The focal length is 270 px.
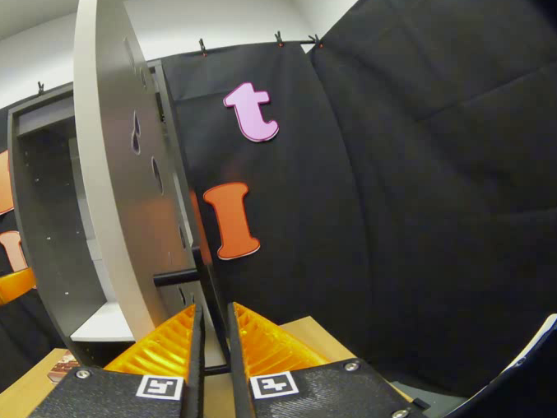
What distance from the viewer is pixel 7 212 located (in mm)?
652

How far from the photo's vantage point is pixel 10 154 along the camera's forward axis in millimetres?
344

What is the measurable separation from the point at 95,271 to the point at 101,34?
2.704 ft

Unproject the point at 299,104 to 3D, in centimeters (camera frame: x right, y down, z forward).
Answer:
(10.3, -47.2, 100.5)

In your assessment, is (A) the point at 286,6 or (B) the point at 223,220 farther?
(A) the point at 286,6

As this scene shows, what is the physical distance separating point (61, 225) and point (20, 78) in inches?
55.78

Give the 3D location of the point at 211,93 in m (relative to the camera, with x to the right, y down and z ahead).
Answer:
(-0.237, -0.497, 0.888)

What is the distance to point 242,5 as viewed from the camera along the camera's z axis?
139.2 centimetres

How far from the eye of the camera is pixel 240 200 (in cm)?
92.6

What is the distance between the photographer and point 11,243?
64.3cm

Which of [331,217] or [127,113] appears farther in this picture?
[331,217]

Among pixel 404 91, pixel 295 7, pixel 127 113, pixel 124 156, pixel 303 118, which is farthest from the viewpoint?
pixel 295 7

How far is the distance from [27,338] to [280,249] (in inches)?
49.69

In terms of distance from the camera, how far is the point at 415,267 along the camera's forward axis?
0.869 meters

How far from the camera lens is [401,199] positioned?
0.899 m

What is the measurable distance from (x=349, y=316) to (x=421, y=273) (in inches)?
15.72

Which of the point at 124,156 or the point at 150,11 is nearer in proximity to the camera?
the point at 124,156

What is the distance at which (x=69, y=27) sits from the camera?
0.953 meters

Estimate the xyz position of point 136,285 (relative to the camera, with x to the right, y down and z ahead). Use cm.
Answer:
(-7.5, 5.0, 12.4)

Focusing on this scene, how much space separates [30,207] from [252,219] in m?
0.711

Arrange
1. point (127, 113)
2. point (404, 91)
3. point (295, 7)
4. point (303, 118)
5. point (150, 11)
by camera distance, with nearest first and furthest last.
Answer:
1. point (127, 113)
2. point (404, 91)
3. point (303, 118)
4. point (150, 11)
5. point (295, 7)

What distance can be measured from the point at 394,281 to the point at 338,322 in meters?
0.315

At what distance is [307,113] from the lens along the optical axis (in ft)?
3.324
